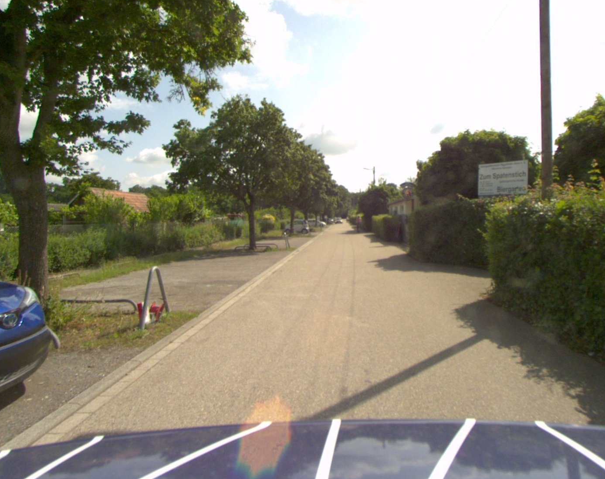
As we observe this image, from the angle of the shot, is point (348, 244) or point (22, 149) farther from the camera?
point (348, 244)

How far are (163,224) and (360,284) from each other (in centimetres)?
1585

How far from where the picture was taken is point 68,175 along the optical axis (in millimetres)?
5949

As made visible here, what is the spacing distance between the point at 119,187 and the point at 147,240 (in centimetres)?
1037

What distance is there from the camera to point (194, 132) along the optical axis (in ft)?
64.7

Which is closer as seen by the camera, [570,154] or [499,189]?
[570,154]

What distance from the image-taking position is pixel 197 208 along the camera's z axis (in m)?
26.2

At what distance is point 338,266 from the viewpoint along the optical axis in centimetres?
1359

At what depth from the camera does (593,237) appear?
13.7ft

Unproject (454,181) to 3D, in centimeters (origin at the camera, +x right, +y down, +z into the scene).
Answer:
(511, -191, 1267)

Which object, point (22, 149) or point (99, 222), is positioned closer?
point (22, 149)

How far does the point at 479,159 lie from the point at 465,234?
118 inches

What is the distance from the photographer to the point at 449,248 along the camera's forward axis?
12303 millimetres

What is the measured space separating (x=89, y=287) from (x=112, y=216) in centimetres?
873

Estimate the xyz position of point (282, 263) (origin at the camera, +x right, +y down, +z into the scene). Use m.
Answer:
(-0.68, 0.89, 15.02)

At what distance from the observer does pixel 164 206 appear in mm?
23107

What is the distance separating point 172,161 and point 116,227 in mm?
4072

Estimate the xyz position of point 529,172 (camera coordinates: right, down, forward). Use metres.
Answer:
(6.67, -1.95, 10.95)

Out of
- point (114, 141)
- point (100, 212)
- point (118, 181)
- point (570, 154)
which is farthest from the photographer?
point (118, 181)

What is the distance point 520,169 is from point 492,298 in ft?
18.0

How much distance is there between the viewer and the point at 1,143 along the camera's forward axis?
586cm

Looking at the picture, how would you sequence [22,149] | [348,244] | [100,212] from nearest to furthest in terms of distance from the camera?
1. [22,149]
2. [100,212]
3. [348,244]

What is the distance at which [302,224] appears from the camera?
42.3 metres
